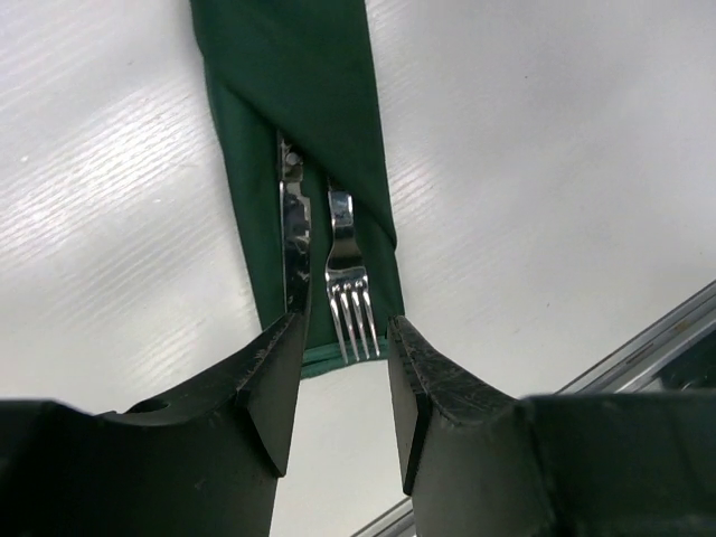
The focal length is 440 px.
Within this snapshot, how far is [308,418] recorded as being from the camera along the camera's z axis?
0.29m

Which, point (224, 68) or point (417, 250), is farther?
point (417, 250)

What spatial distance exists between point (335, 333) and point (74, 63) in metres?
0.19

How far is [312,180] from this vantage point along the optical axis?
22.9 centimetres

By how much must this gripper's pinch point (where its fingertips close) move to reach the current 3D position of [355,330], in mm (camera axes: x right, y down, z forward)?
(2, 17, 115)

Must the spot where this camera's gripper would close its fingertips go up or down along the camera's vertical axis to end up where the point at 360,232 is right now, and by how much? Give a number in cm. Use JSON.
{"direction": "up", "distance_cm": 4.0}

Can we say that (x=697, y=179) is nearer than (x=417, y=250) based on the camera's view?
No

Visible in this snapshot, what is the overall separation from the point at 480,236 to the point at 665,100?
154 millimetres

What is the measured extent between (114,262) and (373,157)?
14.6 centimetres

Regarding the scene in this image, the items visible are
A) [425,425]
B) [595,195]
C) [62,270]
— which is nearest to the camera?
[425,425]

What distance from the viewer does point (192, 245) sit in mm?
236

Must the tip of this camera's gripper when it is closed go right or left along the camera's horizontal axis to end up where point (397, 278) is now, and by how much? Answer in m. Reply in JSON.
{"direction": "right", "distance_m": 0.028}

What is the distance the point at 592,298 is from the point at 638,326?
0.06 metres

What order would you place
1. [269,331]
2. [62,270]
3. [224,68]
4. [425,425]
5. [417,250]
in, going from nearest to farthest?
[425,425] → [269,331] → [224,68] → [62,270] → [417,250]

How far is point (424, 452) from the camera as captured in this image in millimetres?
74

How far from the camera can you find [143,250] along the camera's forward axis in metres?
0.23

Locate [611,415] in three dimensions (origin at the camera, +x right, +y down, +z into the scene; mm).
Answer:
(19, 11, 33)

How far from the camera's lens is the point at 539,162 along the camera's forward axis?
277mm

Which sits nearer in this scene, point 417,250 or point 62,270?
point 62,270

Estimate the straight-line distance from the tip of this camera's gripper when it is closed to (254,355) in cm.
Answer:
5.0

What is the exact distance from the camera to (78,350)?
23.8 centimetres

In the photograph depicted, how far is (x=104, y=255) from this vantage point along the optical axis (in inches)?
8.89

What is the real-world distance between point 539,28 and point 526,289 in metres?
0.16

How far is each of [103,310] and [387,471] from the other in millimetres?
224

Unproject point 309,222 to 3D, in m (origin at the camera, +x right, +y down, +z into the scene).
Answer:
(-0.028, -0.028, 0.235)

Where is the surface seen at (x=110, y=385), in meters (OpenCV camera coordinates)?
(-0.144, 0.063, 0.249)

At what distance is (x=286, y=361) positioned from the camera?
12.2 cm
